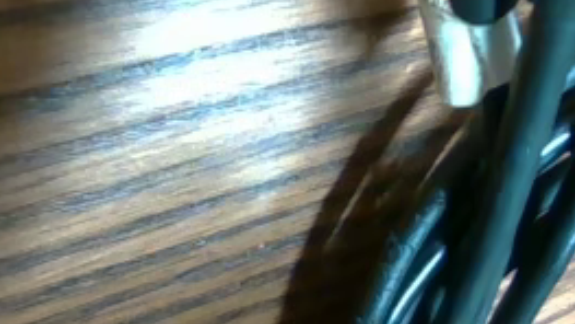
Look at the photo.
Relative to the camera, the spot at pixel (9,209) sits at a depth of 7.2 cm.
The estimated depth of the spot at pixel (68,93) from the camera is 7.0 cm.
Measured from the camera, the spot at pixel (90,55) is 7.0 cm away.
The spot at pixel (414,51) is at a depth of 8.3 cm.
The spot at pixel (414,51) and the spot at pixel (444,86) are 1.4 cm apart.
